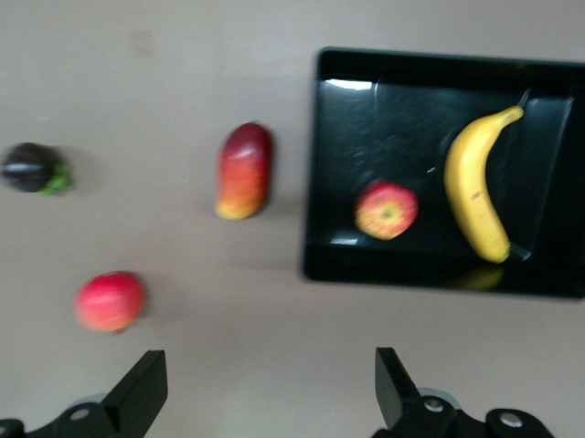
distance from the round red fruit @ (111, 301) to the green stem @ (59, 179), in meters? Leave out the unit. 0.173
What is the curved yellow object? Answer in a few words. A banana
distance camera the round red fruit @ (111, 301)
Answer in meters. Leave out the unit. 0.459
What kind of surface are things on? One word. Table
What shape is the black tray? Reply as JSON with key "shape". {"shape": "rectangular"}
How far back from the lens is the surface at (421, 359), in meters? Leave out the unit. 0.529
